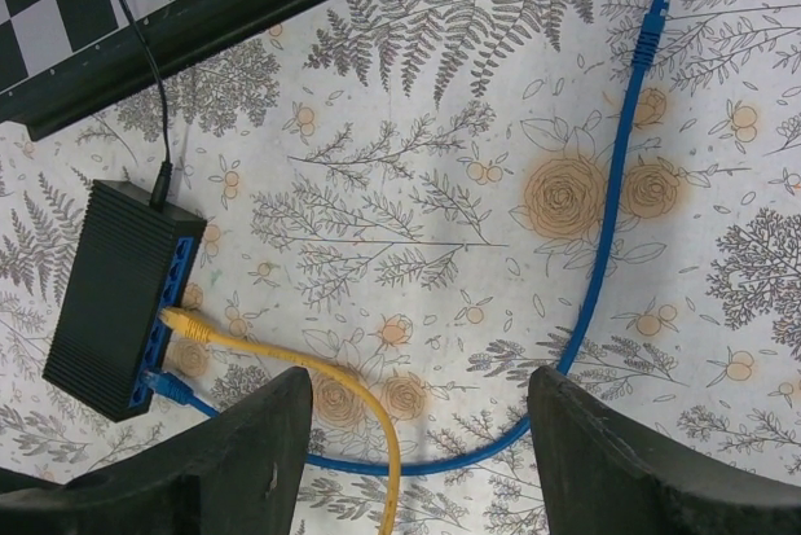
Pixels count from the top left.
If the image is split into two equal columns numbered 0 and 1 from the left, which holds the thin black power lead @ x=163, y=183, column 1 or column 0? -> column 0
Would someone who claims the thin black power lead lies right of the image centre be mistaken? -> yes
